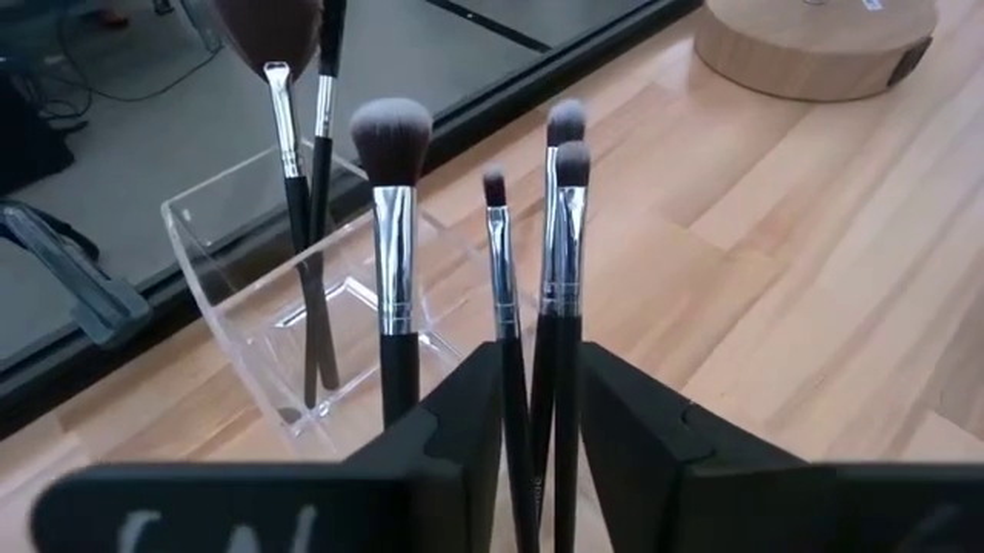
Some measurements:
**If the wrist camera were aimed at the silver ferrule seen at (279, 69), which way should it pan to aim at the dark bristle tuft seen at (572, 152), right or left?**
right

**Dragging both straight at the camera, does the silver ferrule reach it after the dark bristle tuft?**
yes

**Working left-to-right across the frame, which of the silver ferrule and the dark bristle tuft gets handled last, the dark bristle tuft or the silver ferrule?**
the dark bristle tuft

